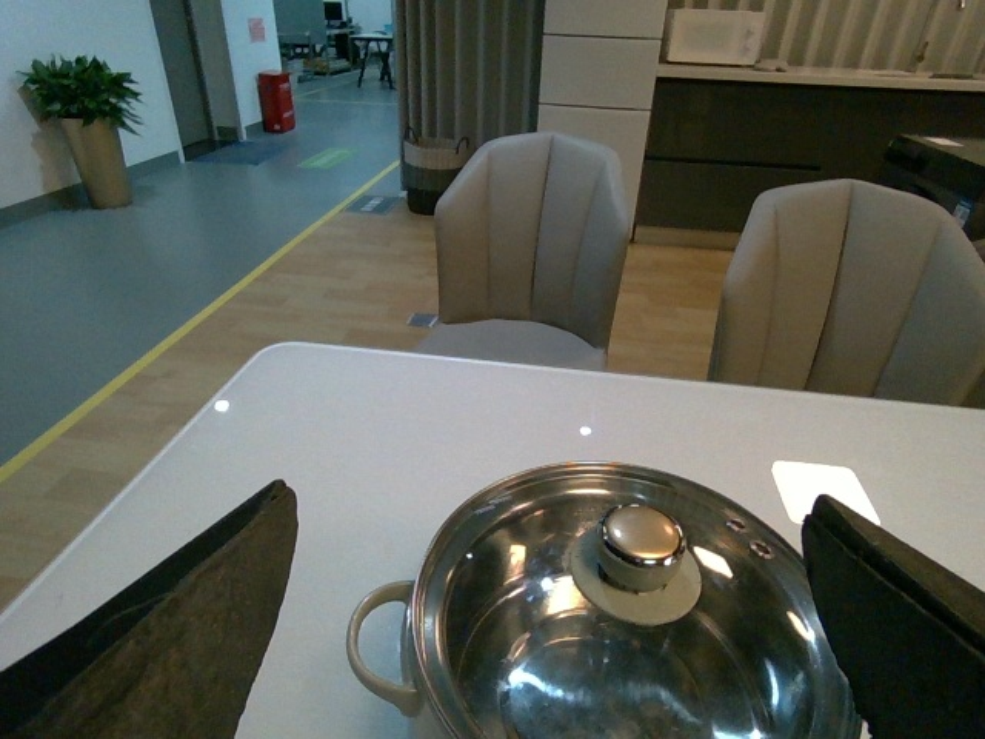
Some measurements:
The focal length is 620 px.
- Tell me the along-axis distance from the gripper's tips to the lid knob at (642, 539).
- That'd be 0.156 meters.
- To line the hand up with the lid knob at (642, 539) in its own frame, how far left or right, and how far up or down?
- Move the gripper 0.070 meters to the right and 0.162 meters down.
